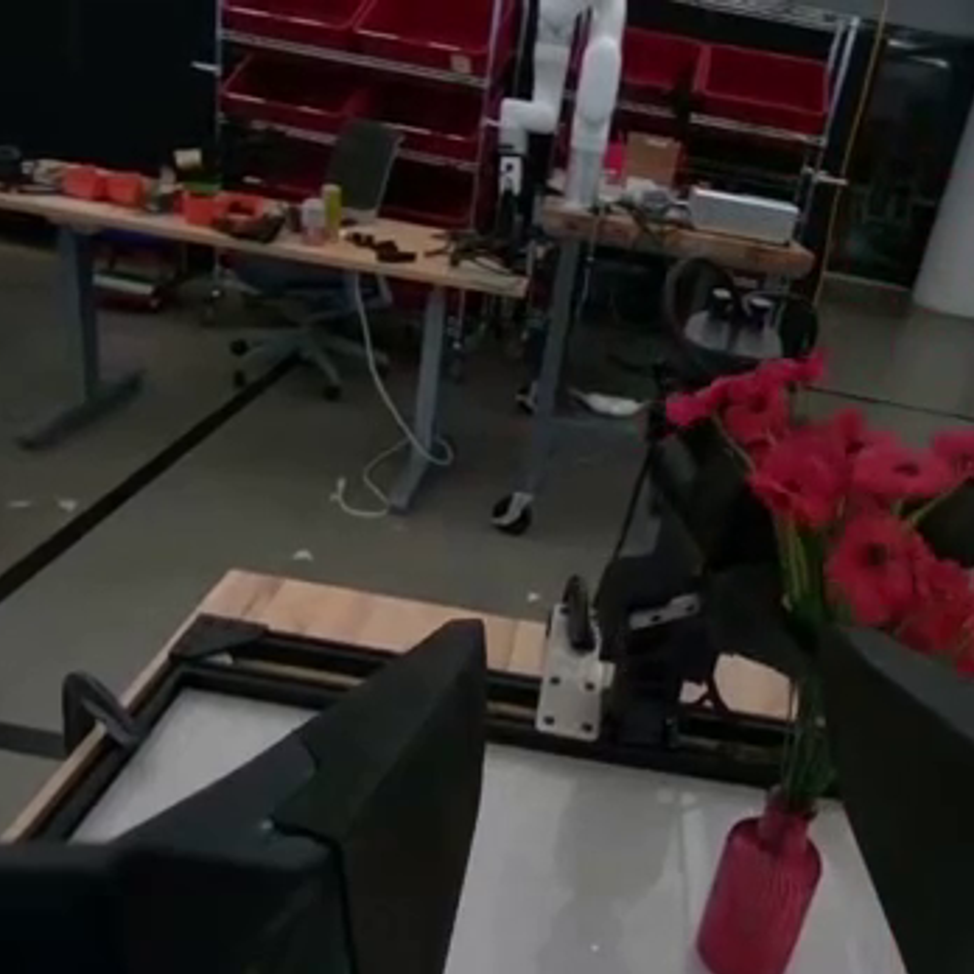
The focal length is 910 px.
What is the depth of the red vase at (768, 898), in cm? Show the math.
Physical span: about 5.5 cm
Edges: (715, 880), (806, 911)
Span in pixels = sqrt((806 - 715)^2 + (911 - 880)^2) = 96 px
Depth = focal length * physical span / span in pixels = 910 * 5.5 / 96 = 52.1 cm
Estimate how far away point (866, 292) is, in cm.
632.4
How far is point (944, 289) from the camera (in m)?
6.12
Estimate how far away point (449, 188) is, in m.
3.91
